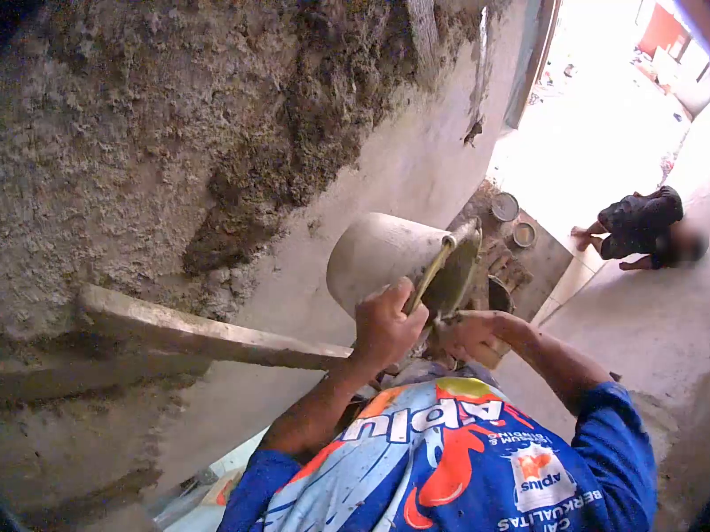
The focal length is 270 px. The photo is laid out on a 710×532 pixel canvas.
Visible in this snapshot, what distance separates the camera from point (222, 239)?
1.366 feet

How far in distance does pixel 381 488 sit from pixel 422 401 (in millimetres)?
180

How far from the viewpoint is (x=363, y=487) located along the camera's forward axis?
18.1 centimetres

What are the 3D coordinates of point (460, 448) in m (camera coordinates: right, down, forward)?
(0.102, 0.173, 0.204)

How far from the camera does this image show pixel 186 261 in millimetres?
389

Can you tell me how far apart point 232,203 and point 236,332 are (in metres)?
0.217

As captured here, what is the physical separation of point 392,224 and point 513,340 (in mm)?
275

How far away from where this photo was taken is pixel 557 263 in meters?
1.773

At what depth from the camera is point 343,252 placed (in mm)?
455

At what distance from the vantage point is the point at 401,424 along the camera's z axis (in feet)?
0.945

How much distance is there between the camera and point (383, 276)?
385 mm

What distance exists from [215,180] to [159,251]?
0.441 ft

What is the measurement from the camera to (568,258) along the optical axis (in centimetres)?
173.9

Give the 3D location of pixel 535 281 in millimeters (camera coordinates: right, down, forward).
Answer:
(1499, 104, 1900)

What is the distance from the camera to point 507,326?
1.225 feet

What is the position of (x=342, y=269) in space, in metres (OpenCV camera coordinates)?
(-0.020, 0.006, 0.452)
